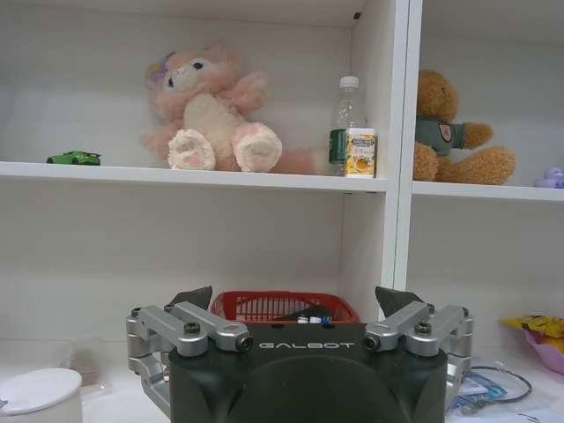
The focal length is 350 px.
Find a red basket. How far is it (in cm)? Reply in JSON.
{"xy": [241, 306], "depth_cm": 71.4}
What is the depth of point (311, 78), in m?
0.713
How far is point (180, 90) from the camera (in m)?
0.601
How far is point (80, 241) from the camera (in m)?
0.699
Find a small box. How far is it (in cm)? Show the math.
Pixel: (361, 138)
Endpoints: (345, 152), (375, 153)
Size in the image = √((375 − 345)² + (153 − 152)²) = 30 px
Real size ≈ 4.6 cm
Depth = focal length × real size / size in the image = 350 × 4.6 / 30 = 53.7 cm
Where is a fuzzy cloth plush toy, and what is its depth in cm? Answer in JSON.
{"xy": [490, 166], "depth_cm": 53.5}
